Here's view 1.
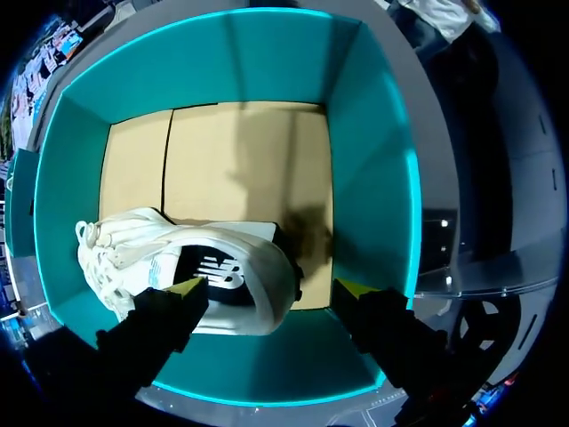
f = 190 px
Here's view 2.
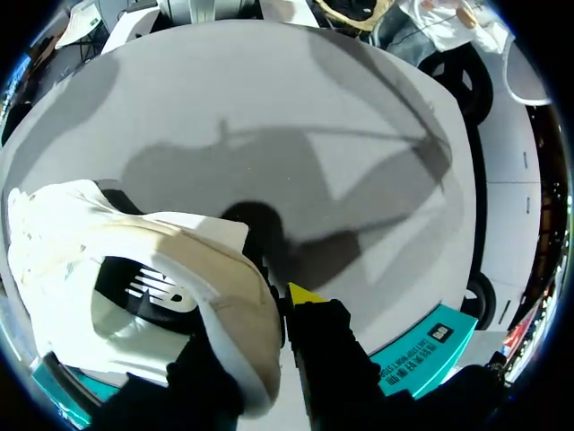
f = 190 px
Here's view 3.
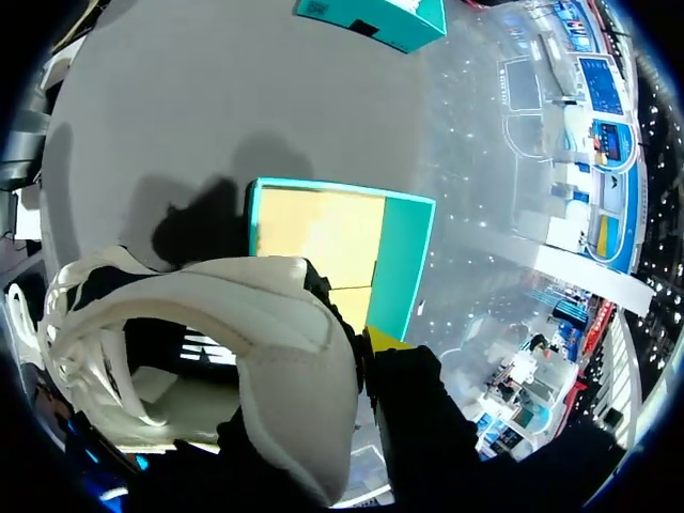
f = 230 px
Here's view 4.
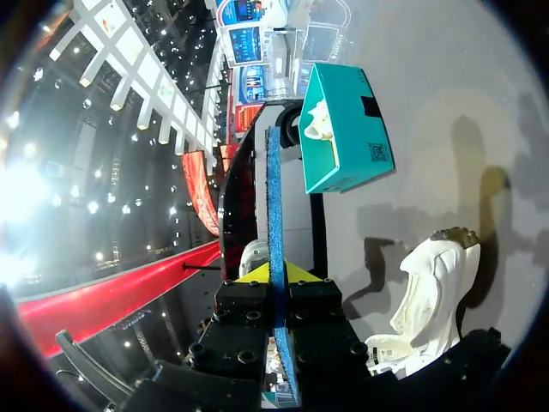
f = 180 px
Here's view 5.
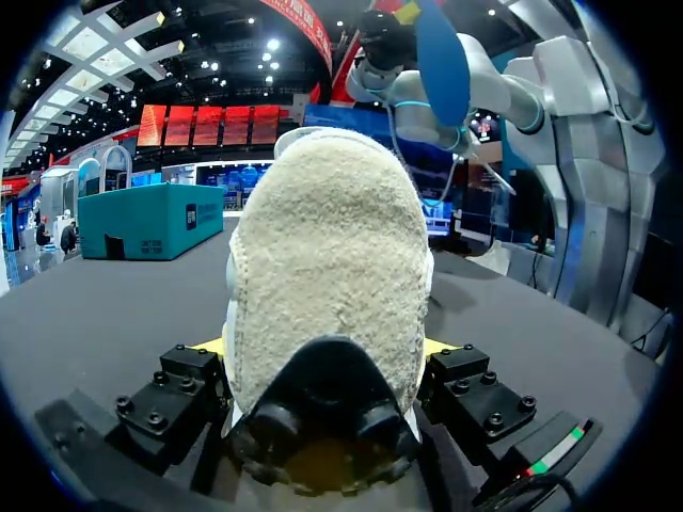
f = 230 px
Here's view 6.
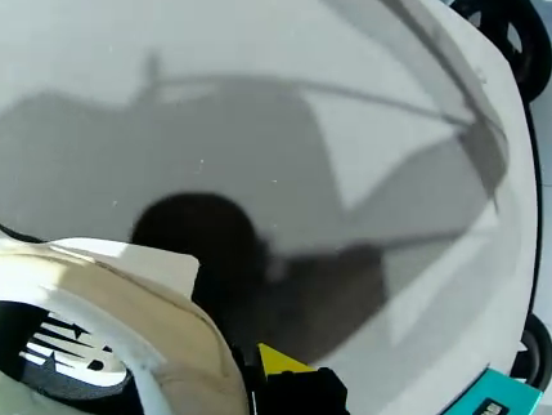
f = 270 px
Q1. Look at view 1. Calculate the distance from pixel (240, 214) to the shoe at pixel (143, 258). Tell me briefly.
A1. Best guess: 12.3 cm.

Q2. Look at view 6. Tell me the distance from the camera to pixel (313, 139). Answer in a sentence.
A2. I'd say 17.1 cm.

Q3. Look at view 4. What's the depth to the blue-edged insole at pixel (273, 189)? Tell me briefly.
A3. 9.6 cm.

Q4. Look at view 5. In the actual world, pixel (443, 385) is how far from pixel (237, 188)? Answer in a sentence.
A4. My estimate is 550.9 cm.

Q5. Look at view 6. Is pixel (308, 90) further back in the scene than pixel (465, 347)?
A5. no

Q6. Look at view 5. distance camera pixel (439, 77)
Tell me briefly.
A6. Around 20.8 cm.

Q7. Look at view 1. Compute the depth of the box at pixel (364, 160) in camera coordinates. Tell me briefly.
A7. Around 13.9 cm.

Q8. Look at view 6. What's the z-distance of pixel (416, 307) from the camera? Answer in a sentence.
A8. Its depth is about 21.2 cm.

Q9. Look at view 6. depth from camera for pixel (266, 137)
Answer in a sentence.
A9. It's 15.9 cm away.

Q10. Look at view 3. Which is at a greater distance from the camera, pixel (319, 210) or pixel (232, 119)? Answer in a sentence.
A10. I think pixel (319, 210).

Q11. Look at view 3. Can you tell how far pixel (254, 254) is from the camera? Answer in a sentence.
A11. The depth is 27.1 cm.

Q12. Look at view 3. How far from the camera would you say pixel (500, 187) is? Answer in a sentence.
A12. The depth is 70.3 cm.

